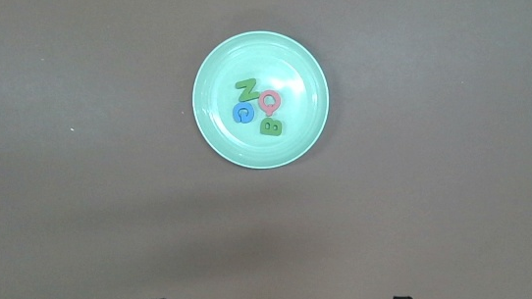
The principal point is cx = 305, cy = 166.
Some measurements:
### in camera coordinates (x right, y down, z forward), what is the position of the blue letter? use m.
(-0.095, -0.080, 0.574)

